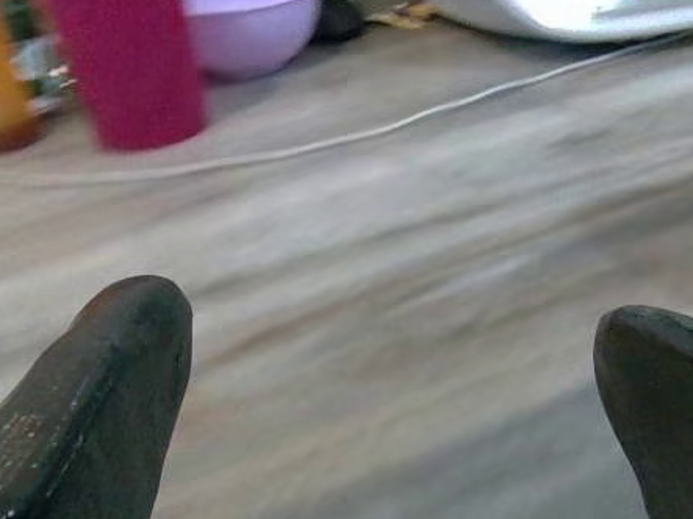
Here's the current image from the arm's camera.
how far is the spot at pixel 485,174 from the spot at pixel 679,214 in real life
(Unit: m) 0.095
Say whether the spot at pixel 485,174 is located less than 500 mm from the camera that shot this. Yep.
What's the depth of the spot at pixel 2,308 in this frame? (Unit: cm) 28.1
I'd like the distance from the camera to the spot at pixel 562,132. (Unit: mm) 366
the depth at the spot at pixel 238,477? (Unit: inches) 7.5
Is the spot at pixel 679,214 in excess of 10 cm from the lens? Yep.
